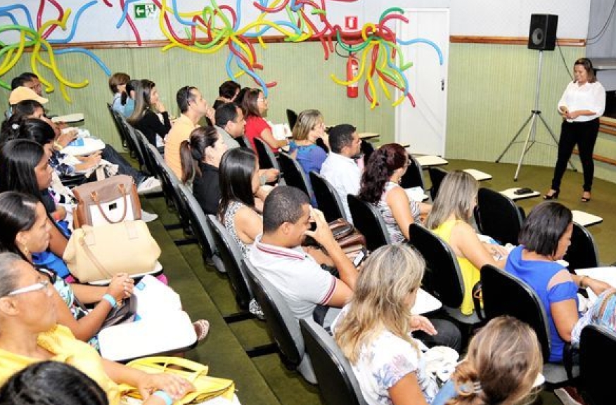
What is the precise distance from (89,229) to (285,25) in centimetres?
612

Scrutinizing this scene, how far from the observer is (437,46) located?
8398 mm

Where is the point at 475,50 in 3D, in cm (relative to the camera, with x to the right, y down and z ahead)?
(232, -211, 823)

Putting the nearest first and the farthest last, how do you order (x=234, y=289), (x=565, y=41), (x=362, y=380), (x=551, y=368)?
(x=362, y=380) < (x=551, y=368) < (x=234, y=289) < (x=565, y=41)

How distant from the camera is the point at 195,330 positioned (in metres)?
2.73

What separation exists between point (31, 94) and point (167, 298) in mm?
4550

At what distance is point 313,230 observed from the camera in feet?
10.8

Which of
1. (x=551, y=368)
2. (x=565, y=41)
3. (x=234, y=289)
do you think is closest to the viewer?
(x=551, y=368)

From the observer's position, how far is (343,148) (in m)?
4.83

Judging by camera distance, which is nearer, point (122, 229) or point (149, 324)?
point (149, 324)

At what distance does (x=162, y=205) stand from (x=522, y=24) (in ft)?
17.0

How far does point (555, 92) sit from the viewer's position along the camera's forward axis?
7823mm

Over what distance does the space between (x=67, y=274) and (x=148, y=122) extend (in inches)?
142

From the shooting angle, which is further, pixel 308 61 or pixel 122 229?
pixel 308 61

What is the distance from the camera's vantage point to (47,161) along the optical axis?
346 centimetres

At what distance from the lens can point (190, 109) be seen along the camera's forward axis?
5682mm

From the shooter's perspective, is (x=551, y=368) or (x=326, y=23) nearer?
(x=551, y=368)

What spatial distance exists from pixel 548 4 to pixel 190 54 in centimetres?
474

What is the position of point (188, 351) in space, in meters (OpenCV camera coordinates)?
(-0.72, 0.90, 3.60)

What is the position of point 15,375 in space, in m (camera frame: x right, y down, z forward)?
(-0.69, 0.41, 1.42)

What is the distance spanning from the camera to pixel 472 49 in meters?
8.24

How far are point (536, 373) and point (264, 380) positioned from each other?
6.33 ft

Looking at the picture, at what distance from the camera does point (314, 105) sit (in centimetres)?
898
